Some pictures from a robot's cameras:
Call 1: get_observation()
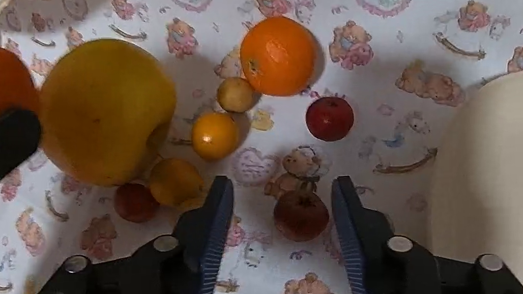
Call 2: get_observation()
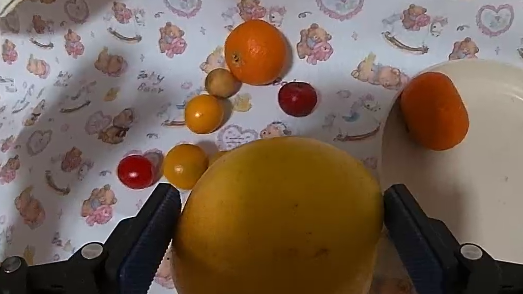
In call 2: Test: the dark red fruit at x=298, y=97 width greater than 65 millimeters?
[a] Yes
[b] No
[b]
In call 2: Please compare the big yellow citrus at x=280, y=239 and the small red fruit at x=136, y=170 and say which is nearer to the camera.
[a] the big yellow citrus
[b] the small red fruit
[a]
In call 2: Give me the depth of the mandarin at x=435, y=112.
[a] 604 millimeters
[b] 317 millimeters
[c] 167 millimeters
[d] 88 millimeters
[c]
